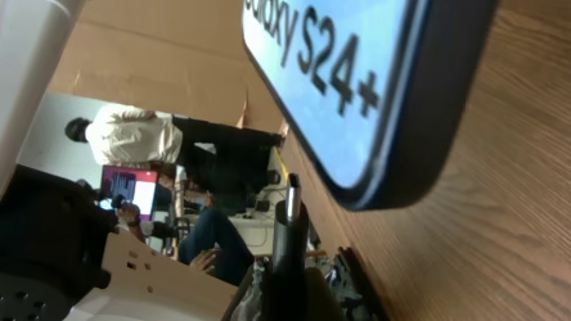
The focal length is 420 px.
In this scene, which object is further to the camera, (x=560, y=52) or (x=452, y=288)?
(x=452, y=288)

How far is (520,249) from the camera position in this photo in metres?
0.348

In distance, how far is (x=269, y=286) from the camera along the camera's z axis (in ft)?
0.267

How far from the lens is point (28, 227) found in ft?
0.910

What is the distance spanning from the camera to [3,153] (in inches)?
8.98

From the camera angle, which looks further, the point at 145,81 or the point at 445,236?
the point at 145,81

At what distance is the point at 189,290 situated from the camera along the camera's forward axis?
351mm

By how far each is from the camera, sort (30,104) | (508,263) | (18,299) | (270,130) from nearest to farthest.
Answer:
1. (30,104)
2. (18,299)
3. (508,263)
4. (270,130)

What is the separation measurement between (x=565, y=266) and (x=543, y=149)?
0.092m

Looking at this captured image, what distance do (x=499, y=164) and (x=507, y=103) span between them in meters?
0.058

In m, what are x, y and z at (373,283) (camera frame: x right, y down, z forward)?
(0.116, 0.161, 0.555)

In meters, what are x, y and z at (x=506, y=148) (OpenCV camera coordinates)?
(0.201, -0.011, 0.373)

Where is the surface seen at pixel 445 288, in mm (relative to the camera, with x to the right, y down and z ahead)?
(163, 130, 428)

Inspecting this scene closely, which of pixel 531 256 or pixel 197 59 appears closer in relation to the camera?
pixel 531 256

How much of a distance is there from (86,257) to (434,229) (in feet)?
1.112

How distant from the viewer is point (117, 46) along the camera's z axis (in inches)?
32.96

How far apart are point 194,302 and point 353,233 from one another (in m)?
0.327

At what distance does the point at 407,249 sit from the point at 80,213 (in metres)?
0.353

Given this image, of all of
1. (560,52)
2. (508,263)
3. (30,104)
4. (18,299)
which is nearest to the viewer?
(30,104)

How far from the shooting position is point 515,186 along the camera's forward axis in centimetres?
36.0

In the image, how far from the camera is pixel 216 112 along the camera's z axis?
93.3 centimetres

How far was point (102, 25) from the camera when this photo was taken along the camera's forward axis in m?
0.815

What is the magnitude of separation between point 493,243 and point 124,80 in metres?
0.761
